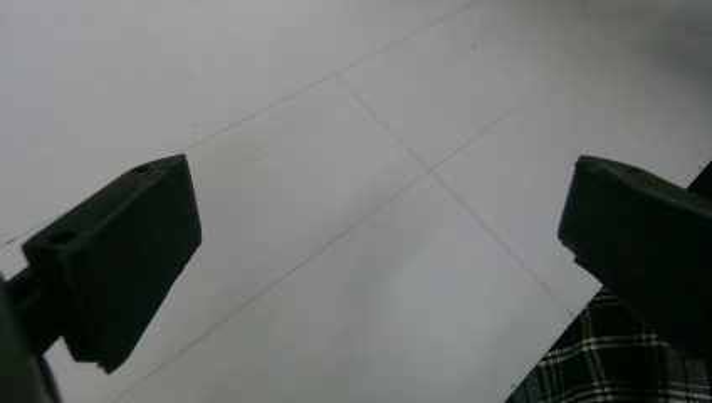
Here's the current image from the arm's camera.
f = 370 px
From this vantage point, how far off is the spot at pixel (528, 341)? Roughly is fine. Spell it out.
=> Eighteen centimetres.
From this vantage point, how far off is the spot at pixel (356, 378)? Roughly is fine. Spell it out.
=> Sixteen centimetres.
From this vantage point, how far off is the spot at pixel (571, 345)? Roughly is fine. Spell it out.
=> Eighteen centimetres.
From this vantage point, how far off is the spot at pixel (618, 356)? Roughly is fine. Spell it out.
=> Seventeen centimetres.
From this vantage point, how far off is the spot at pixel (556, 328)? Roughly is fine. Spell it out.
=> Eighteen centimetres.
